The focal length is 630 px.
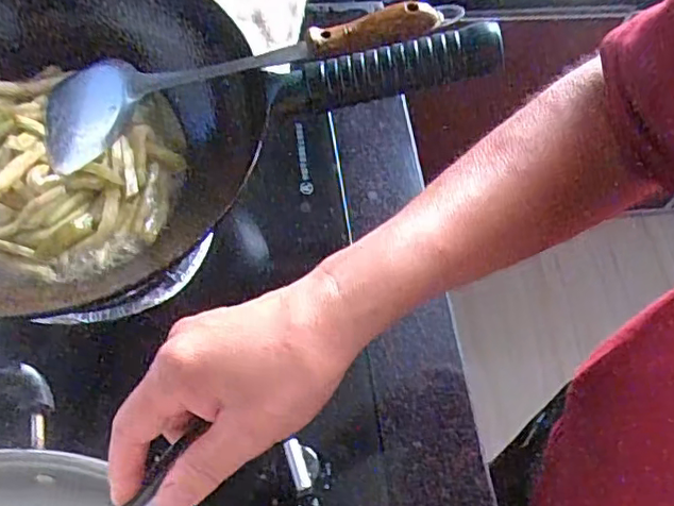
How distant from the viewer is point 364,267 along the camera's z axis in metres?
0.28

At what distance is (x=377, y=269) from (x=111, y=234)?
291mm

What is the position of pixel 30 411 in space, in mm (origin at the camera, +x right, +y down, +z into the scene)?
(-175, 91, 357)

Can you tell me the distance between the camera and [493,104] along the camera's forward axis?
24.65 inches

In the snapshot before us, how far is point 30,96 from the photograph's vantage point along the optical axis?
549 mm

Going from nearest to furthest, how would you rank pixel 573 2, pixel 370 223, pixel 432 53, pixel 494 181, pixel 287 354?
pixel 287 354
pixel 494 181
pixel 432 53
pixel 370 223
pixel 573 2

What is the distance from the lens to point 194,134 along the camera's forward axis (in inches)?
22.22

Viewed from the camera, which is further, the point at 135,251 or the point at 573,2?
the point at 573,2

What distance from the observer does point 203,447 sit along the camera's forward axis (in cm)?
26.9

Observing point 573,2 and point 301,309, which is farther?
point 573,2

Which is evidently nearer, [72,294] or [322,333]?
[322,333]

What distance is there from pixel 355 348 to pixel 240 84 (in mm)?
302

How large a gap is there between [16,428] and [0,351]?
0.08 m

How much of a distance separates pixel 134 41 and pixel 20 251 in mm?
214

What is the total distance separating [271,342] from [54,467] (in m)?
0.17

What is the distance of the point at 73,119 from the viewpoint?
0.52 m

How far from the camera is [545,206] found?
0.31 metres

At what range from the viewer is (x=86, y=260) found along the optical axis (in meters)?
0.48

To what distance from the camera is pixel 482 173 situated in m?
0.31

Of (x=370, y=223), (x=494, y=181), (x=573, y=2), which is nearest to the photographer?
(x=494, y=181)

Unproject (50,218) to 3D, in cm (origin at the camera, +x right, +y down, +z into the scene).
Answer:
(-21.9, -2.6, 48.0)

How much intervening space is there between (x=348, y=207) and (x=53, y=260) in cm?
27.5

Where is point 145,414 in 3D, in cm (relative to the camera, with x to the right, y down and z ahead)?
(-8.3, 7.0, 27.3)
